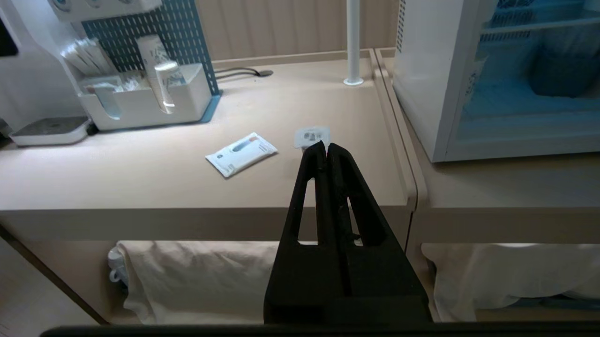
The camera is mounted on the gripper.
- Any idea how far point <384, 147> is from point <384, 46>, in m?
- approximately 0.55 m
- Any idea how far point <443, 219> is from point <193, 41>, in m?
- approximately 0.72 m
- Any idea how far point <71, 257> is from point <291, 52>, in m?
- approximately 0.89 m
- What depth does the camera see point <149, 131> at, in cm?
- approximately 77 cm
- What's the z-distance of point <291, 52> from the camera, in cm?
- approximately 104 cm
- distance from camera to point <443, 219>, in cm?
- approximately 49 cm
